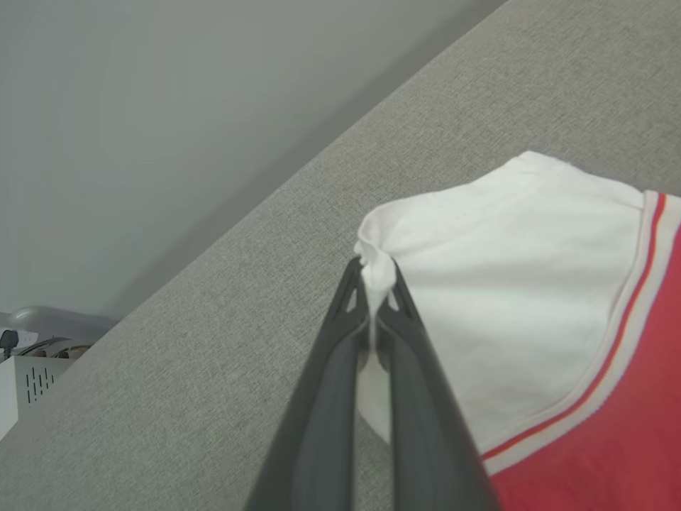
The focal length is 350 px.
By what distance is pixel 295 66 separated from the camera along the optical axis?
1.263 feet

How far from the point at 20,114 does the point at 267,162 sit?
0.805 ft

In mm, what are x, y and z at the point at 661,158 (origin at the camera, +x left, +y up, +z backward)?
(-174, 52, -171)

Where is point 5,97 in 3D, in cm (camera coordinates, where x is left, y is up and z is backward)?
(27.9, 13.1, -28.2)

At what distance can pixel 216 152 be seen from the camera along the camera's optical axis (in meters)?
0.42

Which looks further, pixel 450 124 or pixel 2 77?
pixel 2 77

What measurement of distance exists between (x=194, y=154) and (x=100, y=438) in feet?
1.00

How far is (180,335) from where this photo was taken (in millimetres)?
217

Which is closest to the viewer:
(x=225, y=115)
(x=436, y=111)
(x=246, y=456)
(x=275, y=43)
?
(x=246, y=456)

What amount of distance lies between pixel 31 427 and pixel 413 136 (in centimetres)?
31.7

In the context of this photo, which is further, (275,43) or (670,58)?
(275,43)

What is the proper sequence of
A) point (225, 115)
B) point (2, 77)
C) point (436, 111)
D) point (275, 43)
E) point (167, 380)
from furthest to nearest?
point (225, 115), point (275, 43), point (2, 77), point (436, 111), point (167, 380)

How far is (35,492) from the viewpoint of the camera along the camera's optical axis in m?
0.21

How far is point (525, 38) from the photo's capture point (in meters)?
0.24

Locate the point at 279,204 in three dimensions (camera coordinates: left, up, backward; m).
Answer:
(0.041, 0.035, -0.239)

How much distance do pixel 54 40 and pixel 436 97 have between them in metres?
0.31

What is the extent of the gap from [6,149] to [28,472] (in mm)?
270

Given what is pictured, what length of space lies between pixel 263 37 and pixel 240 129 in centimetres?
10.7

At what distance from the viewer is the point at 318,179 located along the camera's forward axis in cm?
23.7

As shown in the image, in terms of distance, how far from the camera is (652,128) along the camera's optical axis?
7.04 inches

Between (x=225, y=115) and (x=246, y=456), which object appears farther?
(x=225, y=115)

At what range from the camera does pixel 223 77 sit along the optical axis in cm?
36.2

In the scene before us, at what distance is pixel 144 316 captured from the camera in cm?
23.7
